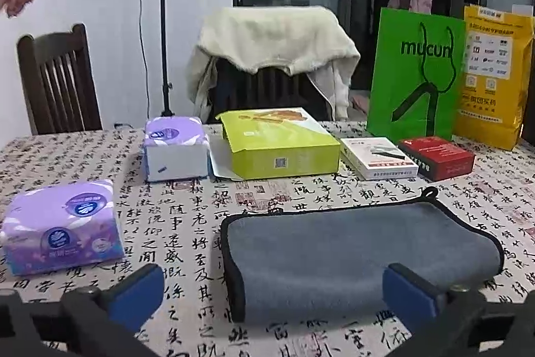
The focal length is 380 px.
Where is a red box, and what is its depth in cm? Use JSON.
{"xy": [441, 160], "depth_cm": 58.7}
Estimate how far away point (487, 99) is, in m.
0.721
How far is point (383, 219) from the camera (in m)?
0.461
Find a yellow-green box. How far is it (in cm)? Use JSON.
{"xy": [270, 142], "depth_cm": 57.5}
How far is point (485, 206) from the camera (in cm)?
51.4
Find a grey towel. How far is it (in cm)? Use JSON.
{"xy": [334, 261], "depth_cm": 37.7}
